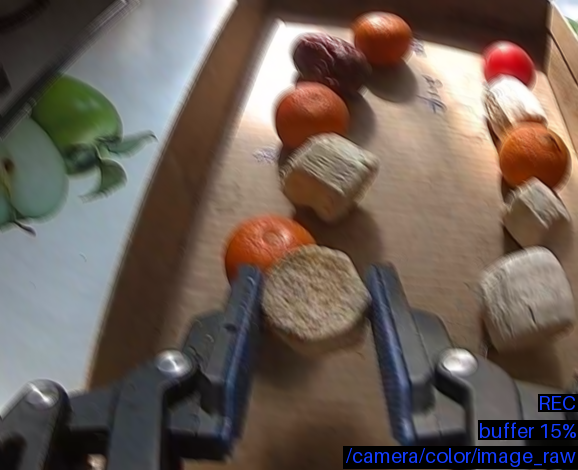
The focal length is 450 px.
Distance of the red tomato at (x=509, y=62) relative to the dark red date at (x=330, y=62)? 4.0 inches
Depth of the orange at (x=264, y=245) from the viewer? 5.7 inches
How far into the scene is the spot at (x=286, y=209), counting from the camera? 7.2 inches
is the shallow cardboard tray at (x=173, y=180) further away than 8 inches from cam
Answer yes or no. No
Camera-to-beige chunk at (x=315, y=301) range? 4.4 inches
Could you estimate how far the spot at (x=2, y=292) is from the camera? 5.8 inches
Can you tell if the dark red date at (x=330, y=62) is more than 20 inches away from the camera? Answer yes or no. No
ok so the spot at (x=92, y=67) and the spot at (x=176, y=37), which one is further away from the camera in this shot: The spot at (x=176, y=37)
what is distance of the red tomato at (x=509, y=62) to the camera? 8.3 inches
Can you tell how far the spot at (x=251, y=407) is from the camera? 5.7 inches
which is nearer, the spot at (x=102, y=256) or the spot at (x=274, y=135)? The spot at (x=102, y=256)
